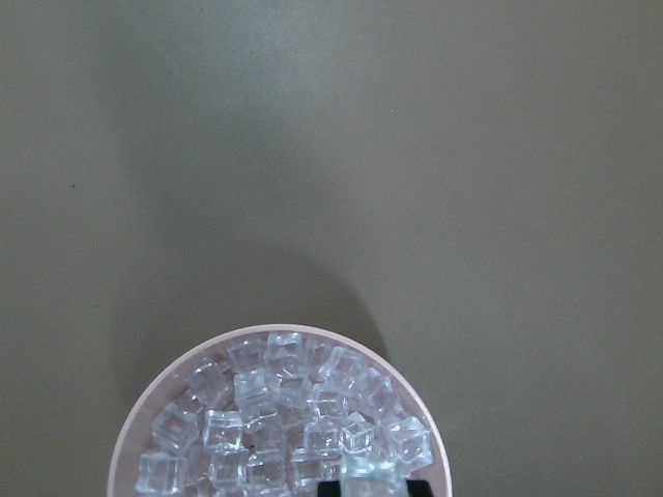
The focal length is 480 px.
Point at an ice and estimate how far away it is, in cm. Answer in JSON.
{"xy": [162, 471], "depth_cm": 30.4}
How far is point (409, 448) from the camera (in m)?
0.288
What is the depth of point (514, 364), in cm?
37.5
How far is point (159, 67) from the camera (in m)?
0.383
